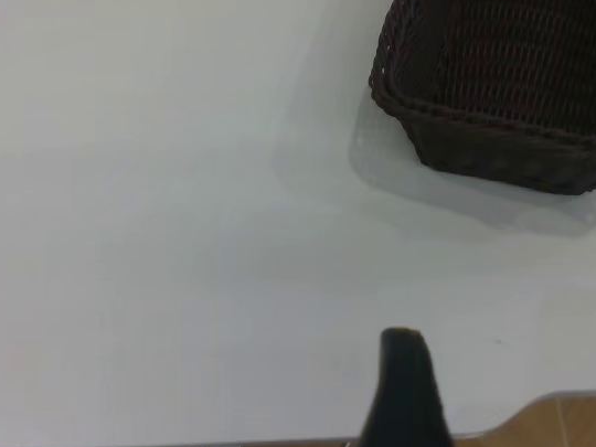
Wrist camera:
Query: Length of the straight line joining the spot at (x=410, y=347) and the spot at (x=264, y=178) (centimeters)? Reply in plain English.
Result: My estimate is 43.4 cm.
Query: Camera distance of the spot at (x=454, y=262) (centimeters)? Reply in plain English.
Result: Around 50.5 cm.
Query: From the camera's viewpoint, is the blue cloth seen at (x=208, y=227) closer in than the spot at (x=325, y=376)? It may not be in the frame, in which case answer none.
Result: none
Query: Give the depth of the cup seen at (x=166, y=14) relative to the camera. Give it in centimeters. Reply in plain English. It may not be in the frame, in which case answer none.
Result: none
Query: Depth estimate for the black basket seen at (x=517, y=70), please. Give it in centimeters. Reply in plain English. It may not be in the frame, in which case answer none.
Result: It's about 57.1 cm away.
